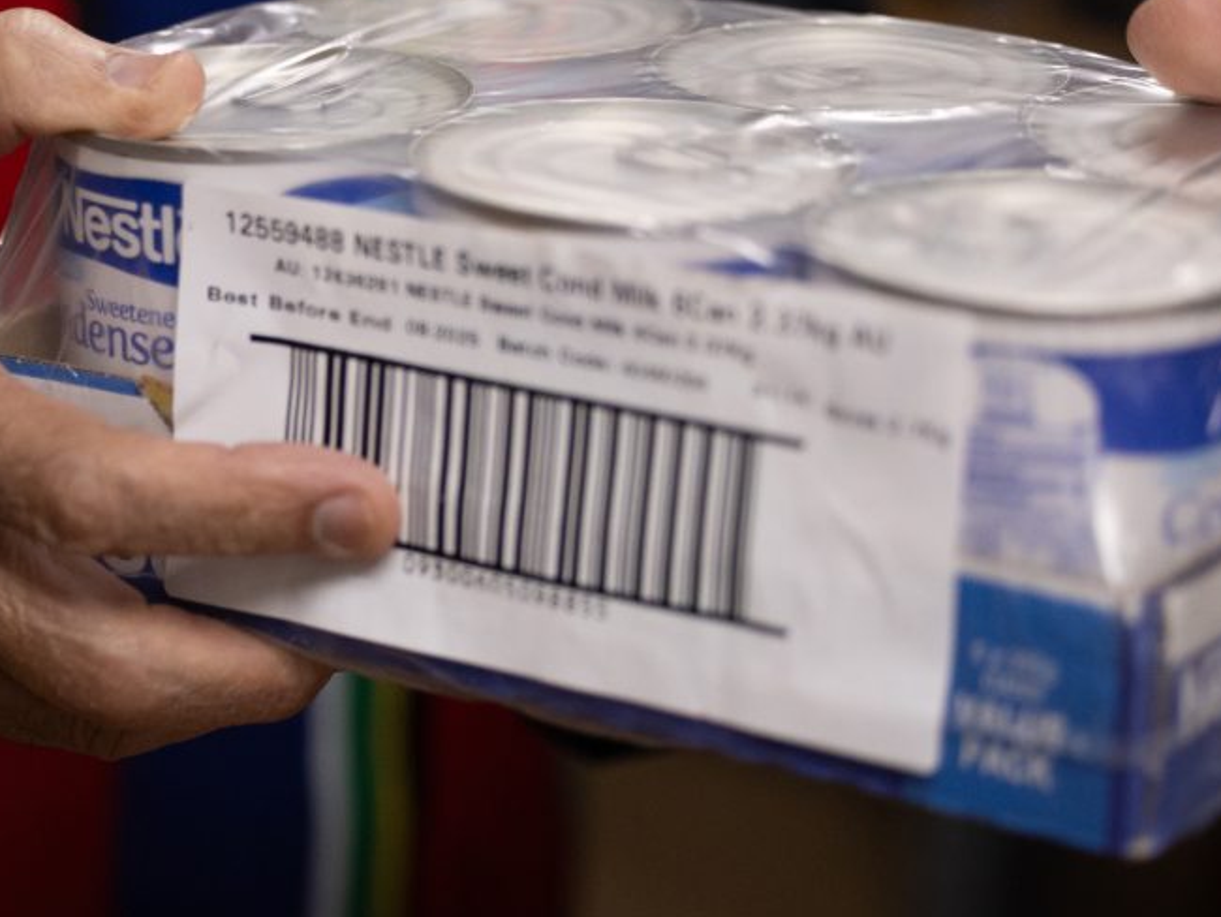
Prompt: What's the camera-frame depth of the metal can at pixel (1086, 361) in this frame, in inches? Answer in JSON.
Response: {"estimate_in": 22}

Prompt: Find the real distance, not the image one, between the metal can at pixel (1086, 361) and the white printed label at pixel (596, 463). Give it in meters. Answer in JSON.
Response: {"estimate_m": 0.09}

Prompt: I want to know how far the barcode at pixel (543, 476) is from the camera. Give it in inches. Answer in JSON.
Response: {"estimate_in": 24}

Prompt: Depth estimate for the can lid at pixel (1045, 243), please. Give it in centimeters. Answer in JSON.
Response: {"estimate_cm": 58}

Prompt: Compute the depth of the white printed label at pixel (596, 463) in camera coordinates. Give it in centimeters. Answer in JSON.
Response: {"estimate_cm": 60}

